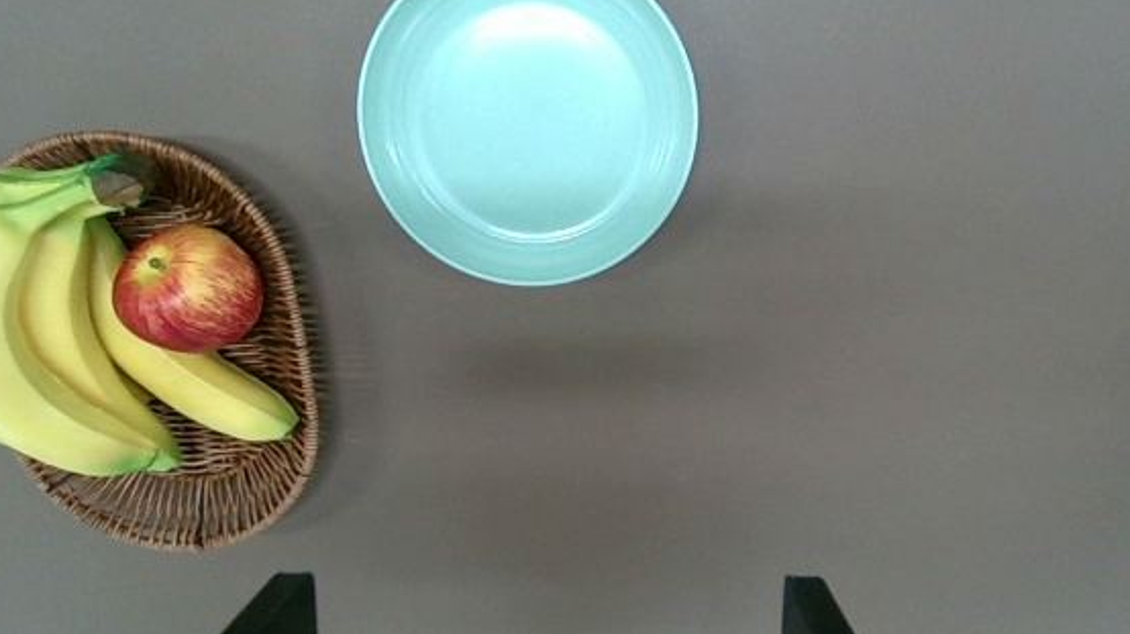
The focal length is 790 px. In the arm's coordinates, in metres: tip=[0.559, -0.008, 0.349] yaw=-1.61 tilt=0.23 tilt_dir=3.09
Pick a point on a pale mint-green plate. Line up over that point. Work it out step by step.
Pale mint-green plate: pixel (529, 111)
Where the gripper would land: (586, 219)
Offset right in the picture ≈ -0.034 m
Offset up in the picture ≈ 0.066 m
Picture right, in the arm's axes = (cos(yaw), sin(yaw)) = (cos(-1.61), sin(-1.61)) = (-0.039, -0.999)
Picture up, in the arm's axes = (-sin(yaw), cos(yaw)) = (0.999, -0.039)
Move = offset right × picture right + offset up × picture up = -0.034 × (-0.039, -0.999) + 0.066 × (0.999, -0.039) = (0.067, 0.031) m
Target = tip + move = (0.559, -0.008) + (0.067, 0.031) = (0.626, 0.023) m
Length of the move = √(0.067² + 0.031²) = 0.074 m
Lined up already (within 0.02 m)? 0.074 ≥ 0.02, so no
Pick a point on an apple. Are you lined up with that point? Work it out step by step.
Apple: pixel (190, 290)
Where the gripper would land: (586, 219)
Offset right in the picture ≈ -0.223 m
Offset up in the picture ≈ -0.024 m
Picture right, in the arm's axes = (cos(yaw), sin(yaw)) = (cos(-1.61), sin(-1.61)) = (-0.039, -0.999)
Picture up, in the arm's axes = (-sin(yaw), cos(yaw)) = (0.999, -0.039)
Move = offset right × picture right + offset up × picture up = -0.223 × (-0.039, -0.999) + (-0.024) × (0.999, -0.039) = (-0.015, 0.224) m
Target = tip + move = (0.559, -0.008) + (-0.015, 0.224) = (0.544, 0.216) m
Length of the move = √((-0.015)² + 0.224²) = 0.225 m
Lined up (within 0.02 m)? 0.225 ≥ 0.02, so no
